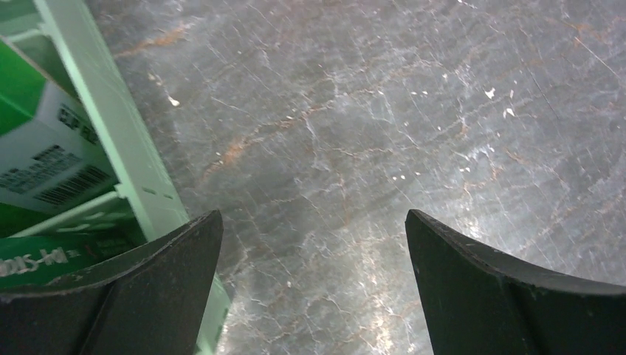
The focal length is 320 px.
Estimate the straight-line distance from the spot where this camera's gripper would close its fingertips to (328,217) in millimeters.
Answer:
96

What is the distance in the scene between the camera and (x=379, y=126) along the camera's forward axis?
0.262 meters

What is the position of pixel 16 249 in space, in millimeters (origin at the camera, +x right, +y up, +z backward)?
(-110, -26, -116)

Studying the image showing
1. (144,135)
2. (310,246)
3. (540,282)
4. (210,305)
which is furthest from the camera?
(310,246)

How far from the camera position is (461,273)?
0.306 feet

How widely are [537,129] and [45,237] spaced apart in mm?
362

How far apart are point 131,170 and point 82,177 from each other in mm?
43

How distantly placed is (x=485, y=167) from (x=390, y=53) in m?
0.128

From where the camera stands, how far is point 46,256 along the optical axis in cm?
12.7

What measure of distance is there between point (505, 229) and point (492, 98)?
0.383ft

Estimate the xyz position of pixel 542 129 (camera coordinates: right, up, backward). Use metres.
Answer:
(0.208, 0.046, -0.292)

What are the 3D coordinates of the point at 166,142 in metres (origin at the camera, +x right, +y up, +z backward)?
(-0.109, 0.026, -0.229)

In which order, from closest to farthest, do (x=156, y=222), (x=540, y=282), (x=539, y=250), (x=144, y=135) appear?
(x=540, y=282), (x=156, y=222), (x=144, y=135), (x=539, y=250)

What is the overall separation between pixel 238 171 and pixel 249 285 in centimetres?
8.2

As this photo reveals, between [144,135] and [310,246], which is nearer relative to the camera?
[144,135]

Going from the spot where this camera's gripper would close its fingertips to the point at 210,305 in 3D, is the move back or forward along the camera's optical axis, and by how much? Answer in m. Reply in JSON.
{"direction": "forward", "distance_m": 0.027}

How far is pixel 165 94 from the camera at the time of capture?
0.233 metres

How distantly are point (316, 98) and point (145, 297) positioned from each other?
0.201 meters

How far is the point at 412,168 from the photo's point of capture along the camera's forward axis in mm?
262

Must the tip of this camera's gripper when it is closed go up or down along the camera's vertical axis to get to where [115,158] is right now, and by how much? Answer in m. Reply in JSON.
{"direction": "up", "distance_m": 0.027}

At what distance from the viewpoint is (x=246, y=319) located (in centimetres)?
22.3

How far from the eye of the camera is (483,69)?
0.289m

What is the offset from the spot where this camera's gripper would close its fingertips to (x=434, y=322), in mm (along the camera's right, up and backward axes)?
(44, -34, 34)

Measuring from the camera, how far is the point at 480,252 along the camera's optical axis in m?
0.094

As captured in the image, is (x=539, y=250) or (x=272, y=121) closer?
(x=272, y=121)

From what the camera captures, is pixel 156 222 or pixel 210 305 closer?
pixel 156 222

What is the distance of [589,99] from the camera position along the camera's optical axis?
307 millimetres
